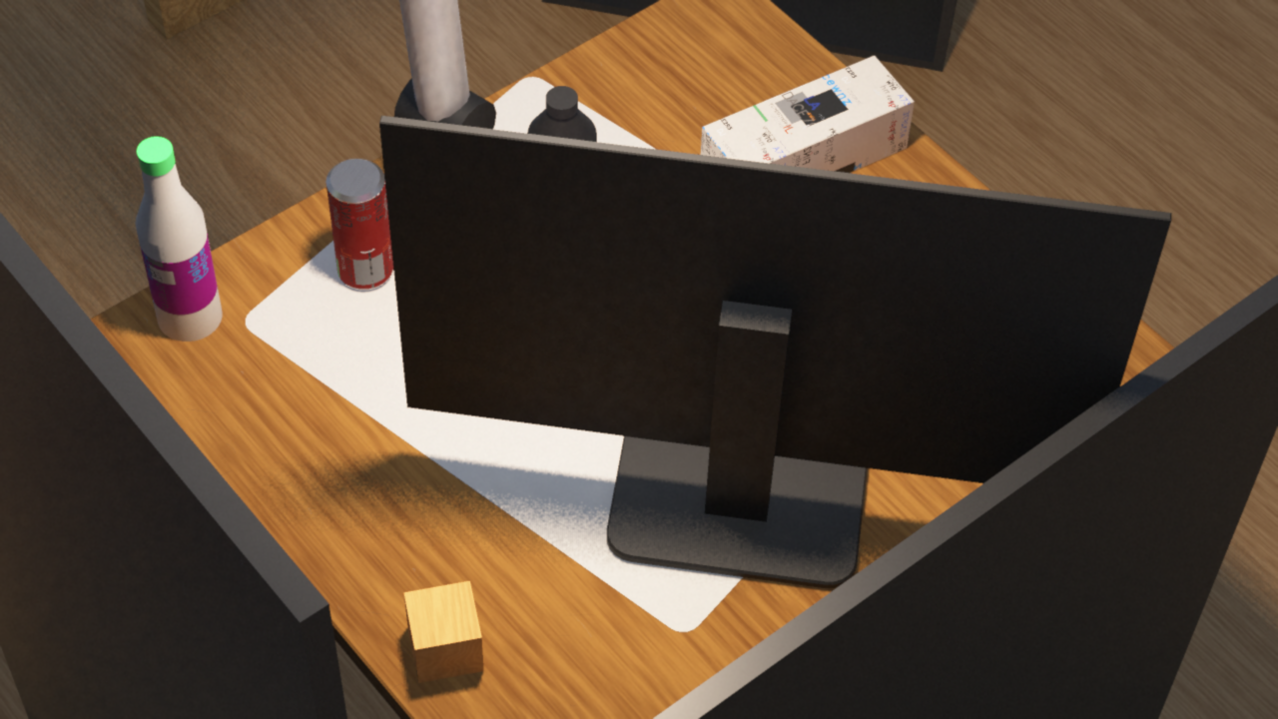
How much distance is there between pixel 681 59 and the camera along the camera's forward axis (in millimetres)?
2427

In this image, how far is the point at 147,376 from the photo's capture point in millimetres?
2171

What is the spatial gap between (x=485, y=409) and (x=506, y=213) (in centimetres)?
26.7

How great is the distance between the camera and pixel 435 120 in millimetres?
2171

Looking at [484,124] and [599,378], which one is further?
[484,124]

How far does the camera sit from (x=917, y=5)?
363.1cm

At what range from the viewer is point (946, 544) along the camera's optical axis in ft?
5.890

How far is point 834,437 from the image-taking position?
2008 millimetres

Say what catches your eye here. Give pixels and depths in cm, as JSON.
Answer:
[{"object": "can", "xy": [359, 224], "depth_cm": 215.5}, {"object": "bottle", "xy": [175, 249], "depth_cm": 209.1}]

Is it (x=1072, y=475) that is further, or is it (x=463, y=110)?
(x=463, y=110)

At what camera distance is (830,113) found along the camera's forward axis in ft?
7.519

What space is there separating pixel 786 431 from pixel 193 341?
22.61 inches

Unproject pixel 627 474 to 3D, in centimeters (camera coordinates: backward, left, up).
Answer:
(-210.4, 1.0, -10.2)

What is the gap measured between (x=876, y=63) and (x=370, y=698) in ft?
3.517

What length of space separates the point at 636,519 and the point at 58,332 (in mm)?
721

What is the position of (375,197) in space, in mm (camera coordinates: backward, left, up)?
(-2138, 237, 146)

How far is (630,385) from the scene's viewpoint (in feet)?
6.535

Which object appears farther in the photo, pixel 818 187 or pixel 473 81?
pixel 473 81
